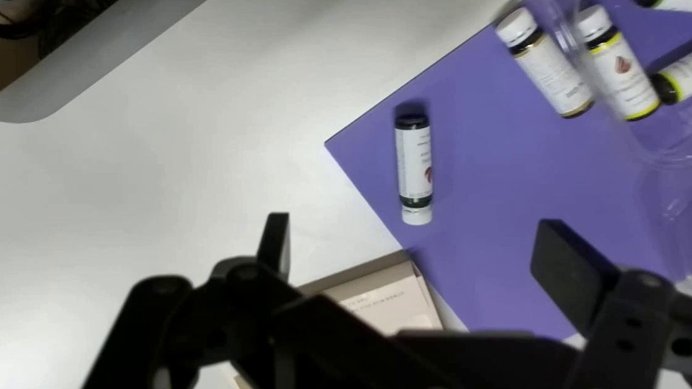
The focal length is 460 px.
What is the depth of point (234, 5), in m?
0.30
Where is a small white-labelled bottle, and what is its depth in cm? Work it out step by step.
Pixel: (551, 72)
Endpoints: (508, 16), (582, 112)
Apparent size = sqrt((582 - 508)^2 + (112 - 16)^2) = 121 px
Real size: about 8.2 cm
Depth = focal length * real size / apparent size = 460 * 8.2 / 121 = 31.2 cm
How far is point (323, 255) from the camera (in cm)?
37.4
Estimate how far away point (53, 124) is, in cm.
33.7
